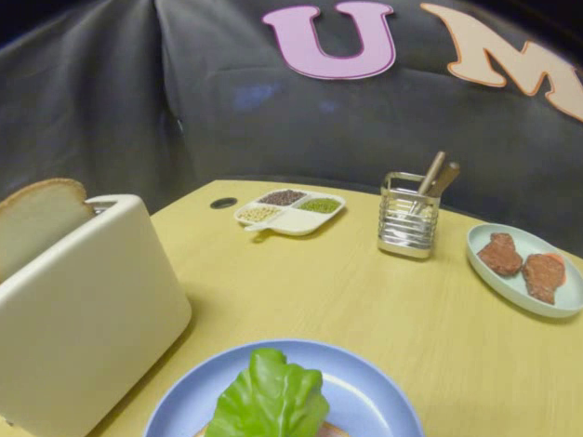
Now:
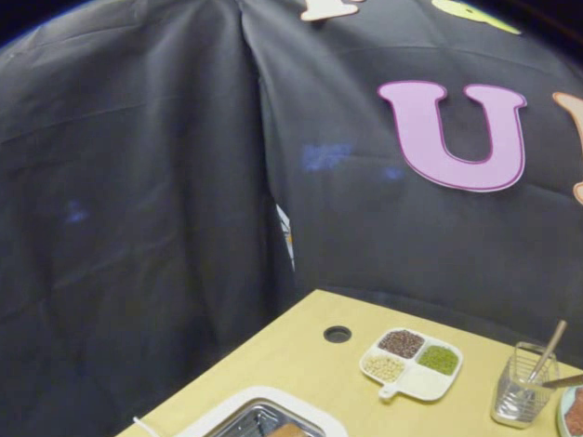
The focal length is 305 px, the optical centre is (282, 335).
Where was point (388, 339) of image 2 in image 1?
[268, 197]
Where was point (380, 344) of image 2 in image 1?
[260, 200]
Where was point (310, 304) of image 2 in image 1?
[205, 189]
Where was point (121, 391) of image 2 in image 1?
hidden
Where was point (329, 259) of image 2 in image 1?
[224, 153]
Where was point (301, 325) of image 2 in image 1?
[191, 203]
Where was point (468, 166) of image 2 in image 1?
[343, 61]
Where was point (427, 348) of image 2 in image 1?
[308, 199]
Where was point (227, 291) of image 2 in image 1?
hidden
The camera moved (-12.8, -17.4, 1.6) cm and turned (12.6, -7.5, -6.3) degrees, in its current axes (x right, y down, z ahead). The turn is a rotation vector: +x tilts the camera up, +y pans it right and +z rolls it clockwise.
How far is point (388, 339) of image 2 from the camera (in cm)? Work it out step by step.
Same point in image 1: (268, 197)
Lens distortion: too large to triangulate
Estimated depth ≈ 53.8 cm
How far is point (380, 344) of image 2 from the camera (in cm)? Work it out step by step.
Same point in image 1: (260, 200)
Lens distortion: too large to triangulate
Estimated depth ≈ 53.2 cm
